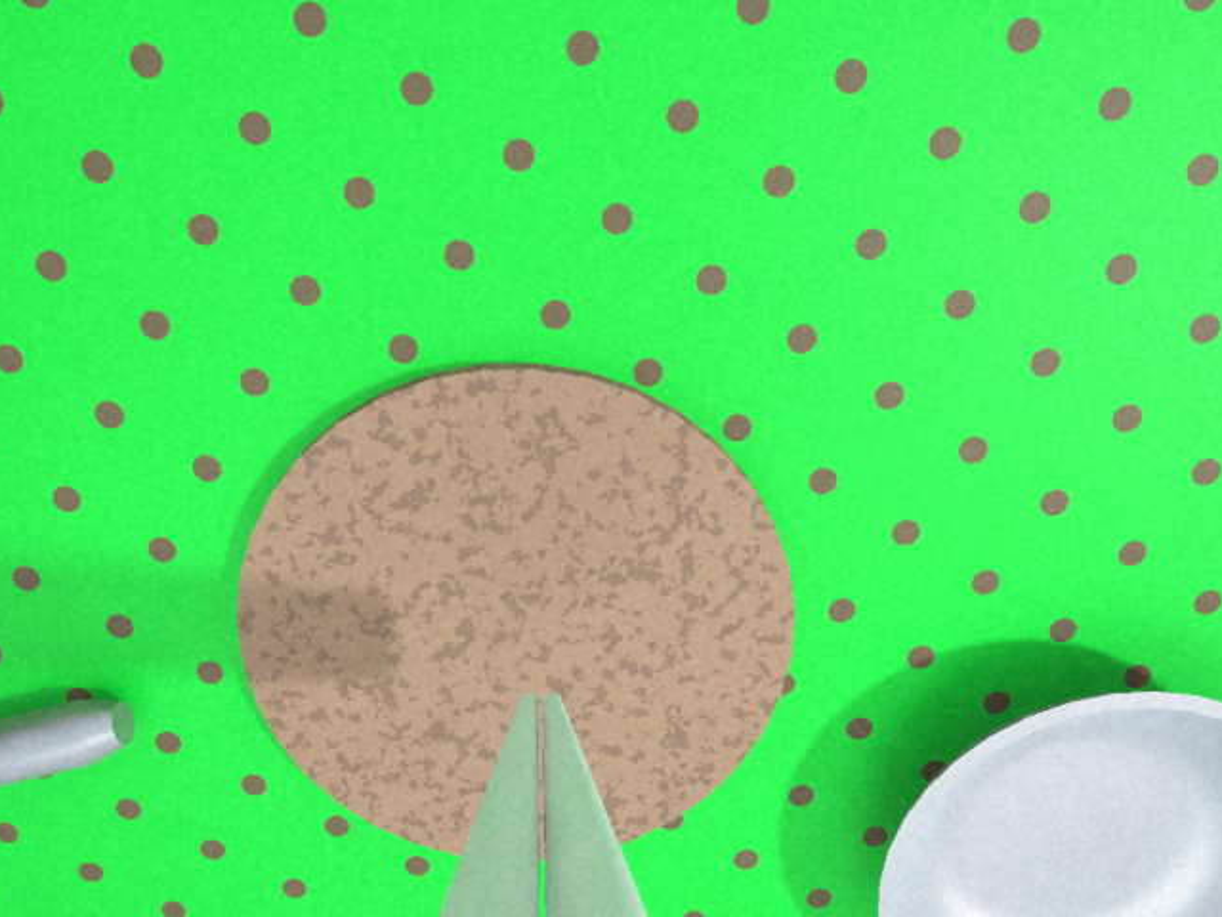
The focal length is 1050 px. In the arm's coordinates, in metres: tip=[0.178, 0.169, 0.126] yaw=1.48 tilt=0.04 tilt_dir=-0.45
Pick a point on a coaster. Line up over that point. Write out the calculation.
Coaster: at (510, 591)
Spot straight below the gripper: (542, 636)
Gap right in the picture ≈ -0.006 m
Gap up in the picture ≈ 0.009 m
Picture right, in the arm's axes = (cos(yaw), sin(yaw)) = (cos(1.48), sin(1.48)) = (0.091, 0.996)
Picture up, in the arm's axes = (-sin(yaw), cos(yaw)) = (-0.996, 0.091)
Move = gap right × picture right + gap up × picture up = -0.006 × (0.091, 0.996) + 0.009 × (-0.996, 0.091) = (-0.010, -0.005) m
Target = tip + move = (0.178, 0.169) + (-0.010, -0.005) = (0.168, 0.164) m
Distance to move = √((-0.010)² + (-0.005)²) = 0.011 m
Lined up already (within 0.02 m)? 0.011 < 0.02, so yes
